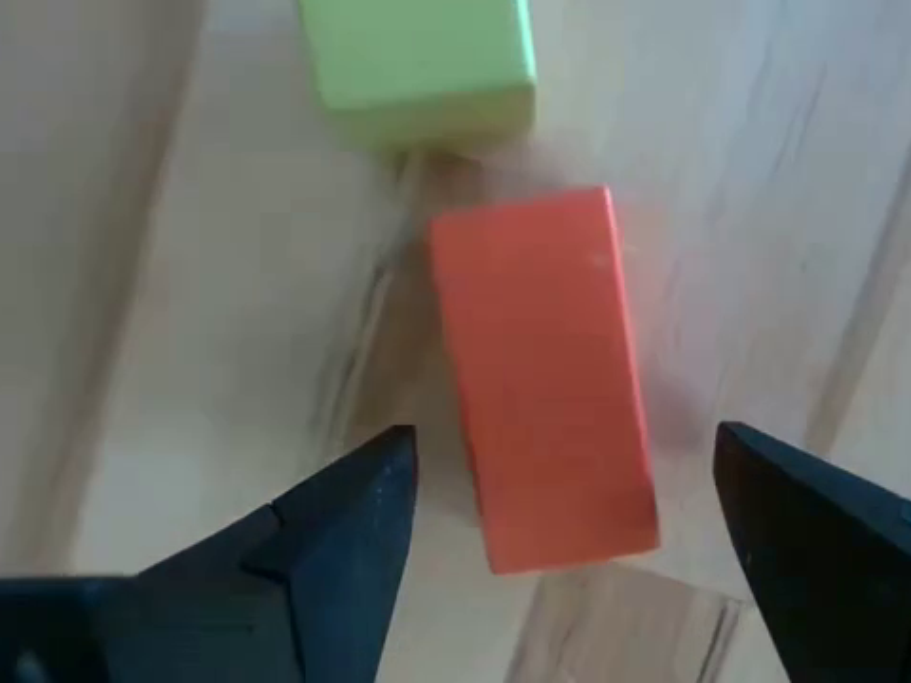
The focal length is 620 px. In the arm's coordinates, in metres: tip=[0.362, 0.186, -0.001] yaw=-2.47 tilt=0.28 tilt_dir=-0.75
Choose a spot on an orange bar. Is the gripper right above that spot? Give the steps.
Orange bar: pixel (541, 376)
Going straight down, the gripper lands at: (575, 446)
Gap right in the image ≈ -0.006 m
Gap up in the image ≈ 0.014 m
Image right, in the arm's axes = (cos(yaw), sin(yaw)) = (cos(-2.47), sin(-2.47)) = (-0.783, -0.622)
Image up, in the arm's axes = (-sin(yaw), cos(yaw)) = (0.622, -0.783)
Move = gap right × image right + gap up × image up = -0.006 × (-0.783, -0.622) + 0.014 × (0.622, -0.783) = (0.013, -0.007) m
New position = tip + move = (0.362, 0.186) + (0.013, -0.007) = (0.375, 0.179) m
Distance to move = √(0.013² + (-0.007)²) = 0.015 m
Lined up (within 0.02 m)? 0.015 < 0.02, so yes
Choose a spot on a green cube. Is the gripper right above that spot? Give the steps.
Green cube: pixel (418, 69)
Going straight down, the gripper lands at: (575, 446)
Gap right in the image ≈ -0.022 m
Gap up in the image ≈ 0.056 m
Image right, in the arm's axes = (cos(yaw), sin(yaw)) = (cos(-2.47), sin(-2.47)) = (-0.783, -0.622)
Image up, in the arm's axes = (-sin(yaw), cos(yaw)) = (0.622, -0.783)
Move = gap right × image right + gap up × image up = -0.022 × (-0.783, -0.622) + 0.056 × (0.622, -0.783) = (0.052, -0.030) m
New position = tip + move = (0.362, 0.186) + (0.052, -0.030) = (0.414, 0.156) m
Distance to move = √(0.052² + (-0.030)²) = 0.060 m
Lined up (within 0.02 m)? 0.060 ≥ 0.02, so no
